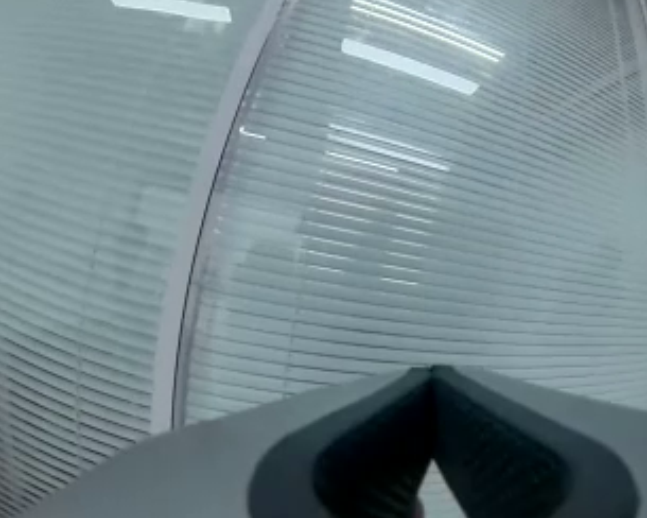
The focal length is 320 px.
In this image, the depth of pixel <230, 370> is roughly 18.2 inches.
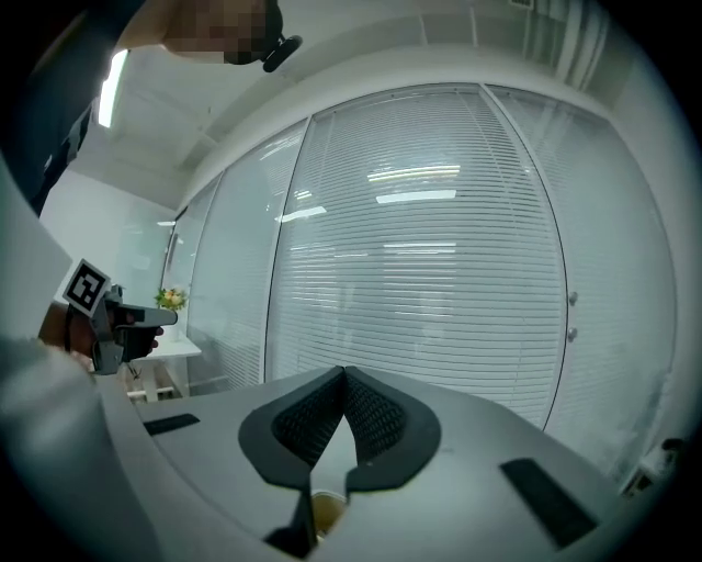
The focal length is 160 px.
In this image, the depth of pixel <377, 137> is roughly 21.5 inches.
